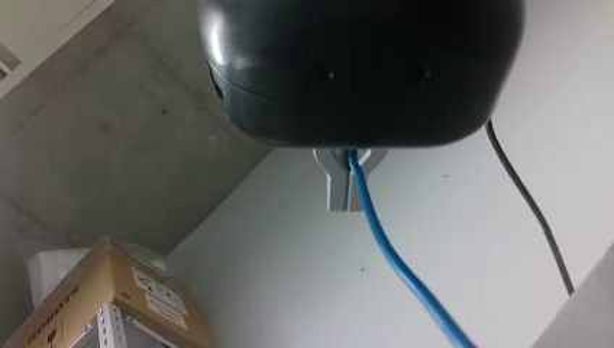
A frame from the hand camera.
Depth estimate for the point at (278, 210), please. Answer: ~6.3ft
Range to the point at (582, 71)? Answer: ~4.4ft
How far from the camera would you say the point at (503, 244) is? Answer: ~3.6ft
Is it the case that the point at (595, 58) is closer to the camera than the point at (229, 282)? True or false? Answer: True
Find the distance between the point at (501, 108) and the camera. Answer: ~4.8ft
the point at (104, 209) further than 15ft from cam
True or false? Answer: False
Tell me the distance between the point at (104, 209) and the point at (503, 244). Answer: ~5.9ft
